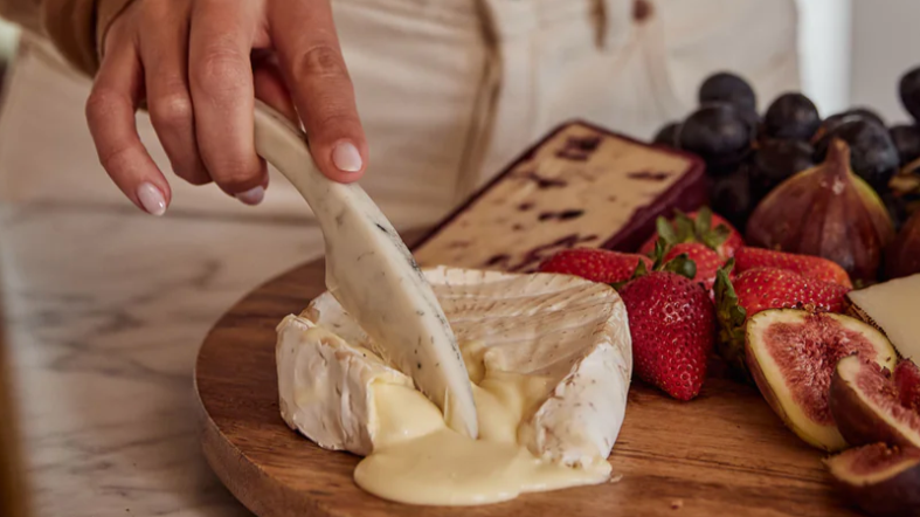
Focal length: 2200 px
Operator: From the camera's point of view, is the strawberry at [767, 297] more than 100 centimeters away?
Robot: no
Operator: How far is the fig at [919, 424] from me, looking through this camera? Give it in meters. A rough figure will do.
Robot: I'd say 0.60 meters.
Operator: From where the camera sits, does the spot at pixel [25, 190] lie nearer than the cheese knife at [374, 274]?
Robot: no
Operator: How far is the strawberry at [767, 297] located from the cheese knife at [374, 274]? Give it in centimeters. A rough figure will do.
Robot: Best guess: 13 centimeters.
